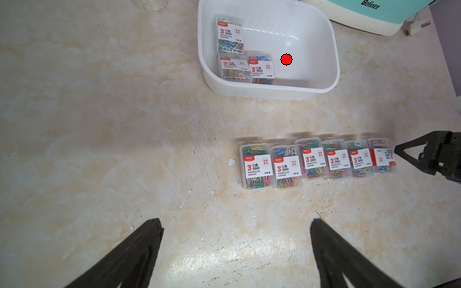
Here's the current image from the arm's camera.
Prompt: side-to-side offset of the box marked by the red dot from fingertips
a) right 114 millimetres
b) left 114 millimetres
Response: a

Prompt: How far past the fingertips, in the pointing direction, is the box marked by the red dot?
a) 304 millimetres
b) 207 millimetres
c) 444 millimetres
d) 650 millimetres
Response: a

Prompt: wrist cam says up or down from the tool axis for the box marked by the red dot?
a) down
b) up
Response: b

